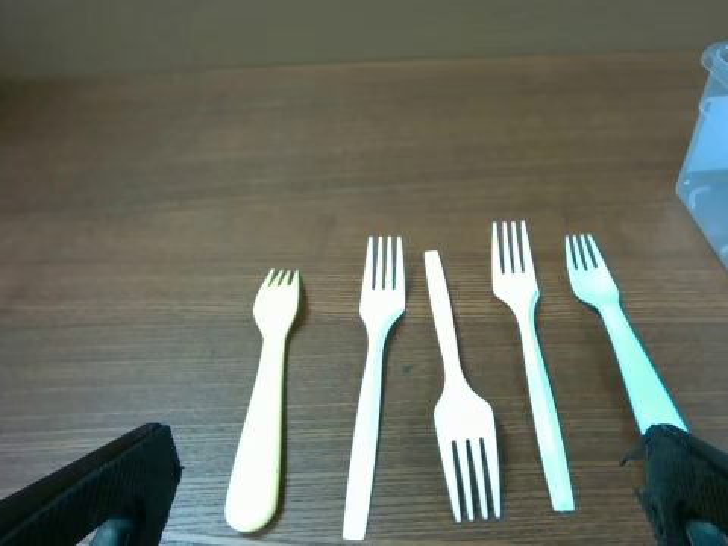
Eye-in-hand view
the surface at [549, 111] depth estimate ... 44.4 centimetres
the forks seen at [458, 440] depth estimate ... 22.4 centimetres
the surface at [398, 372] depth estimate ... 26.3 centimetres
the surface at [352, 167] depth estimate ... 41.0 centimetres
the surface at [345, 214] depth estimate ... 36.7 centimetres
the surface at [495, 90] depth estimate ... 48.5 centimetres
